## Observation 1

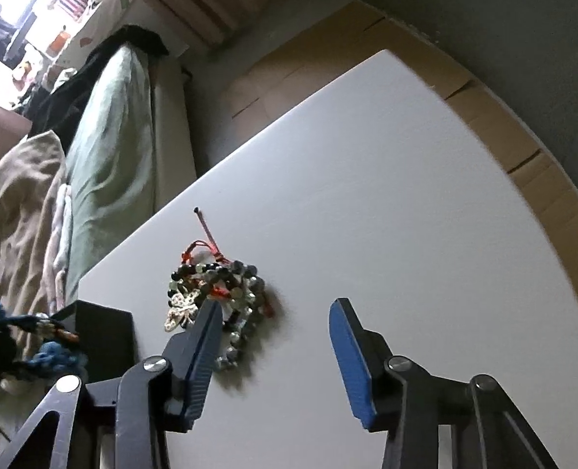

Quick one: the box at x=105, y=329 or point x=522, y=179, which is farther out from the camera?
point x=522, y=179
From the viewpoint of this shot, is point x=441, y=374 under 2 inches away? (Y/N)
N
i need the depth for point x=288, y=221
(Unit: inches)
roughly 7.5 inches
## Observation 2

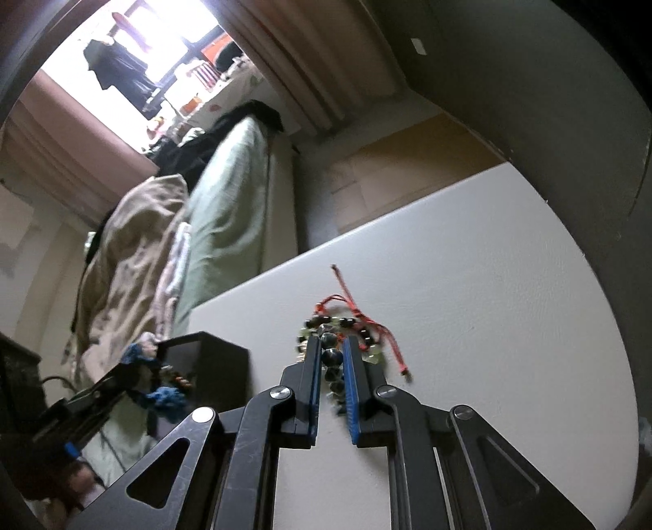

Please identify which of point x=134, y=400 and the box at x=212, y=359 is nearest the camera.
point x=134, y=400
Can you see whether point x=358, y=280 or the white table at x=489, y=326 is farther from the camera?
point x=358, y=280
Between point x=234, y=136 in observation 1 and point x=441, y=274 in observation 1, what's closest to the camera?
point x=441, y=274 in observation 1
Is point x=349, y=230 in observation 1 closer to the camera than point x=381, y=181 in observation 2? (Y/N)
Y
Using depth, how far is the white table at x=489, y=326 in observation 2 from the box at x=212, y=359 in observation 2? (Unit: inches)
roughly 8.4 inches
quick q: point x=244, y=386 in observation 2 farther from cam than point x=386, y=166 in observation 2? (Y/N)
N
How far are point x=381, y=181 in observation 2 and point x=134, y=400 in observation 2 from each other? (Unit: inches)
roughly 38.2 inches
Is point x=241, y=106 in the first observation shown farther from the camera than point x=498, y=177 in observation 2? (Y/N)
Y
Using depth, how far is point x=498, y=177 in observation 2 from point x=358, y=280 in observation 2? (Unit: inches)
roughly 6.3 inches
